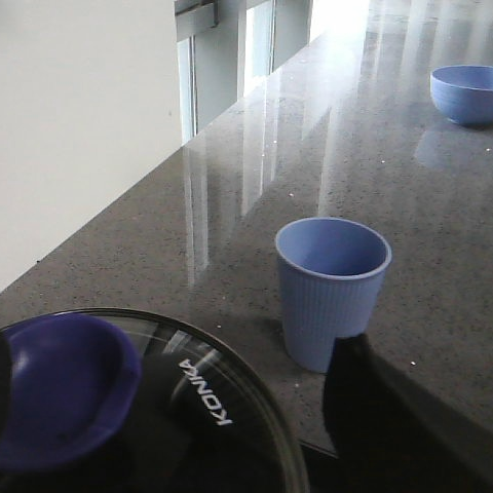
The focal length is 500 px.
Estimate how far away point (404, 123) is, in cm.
86.6
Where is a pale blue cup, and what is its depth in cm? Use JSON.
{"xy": [334, 259], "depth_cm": 42.0}
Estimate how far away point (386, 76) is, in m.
1.10
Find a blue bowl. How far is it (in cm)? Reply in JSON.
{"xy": [464, 89], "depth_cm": 78.8}
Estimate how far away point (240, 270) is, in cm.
54.2
